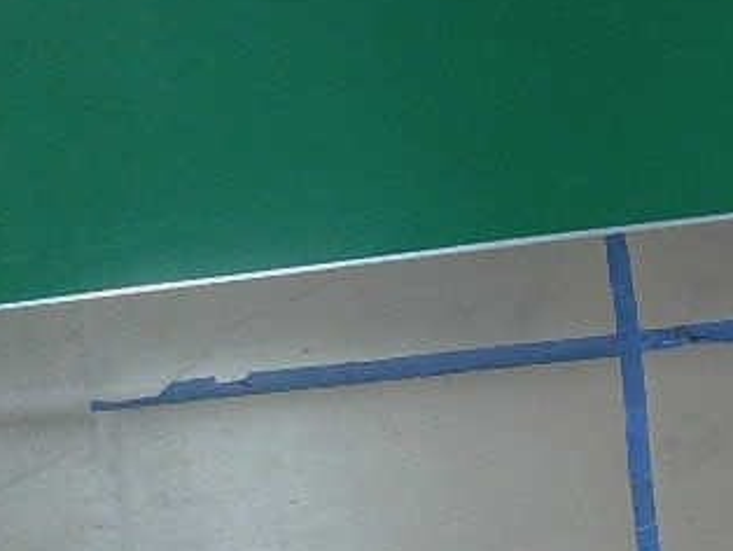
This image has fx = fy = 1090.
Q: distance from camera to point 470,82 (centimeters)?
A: 42.2cm
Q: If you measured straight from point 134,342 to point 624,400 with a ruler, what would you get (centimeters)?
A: 22.6cm
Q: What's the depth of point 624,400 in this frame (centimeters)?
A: 47.9cm
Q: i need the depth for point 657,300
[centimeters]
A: 47.6cm
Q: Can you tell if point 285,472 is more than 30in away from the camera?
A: No
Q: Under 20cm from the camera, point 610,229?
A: No
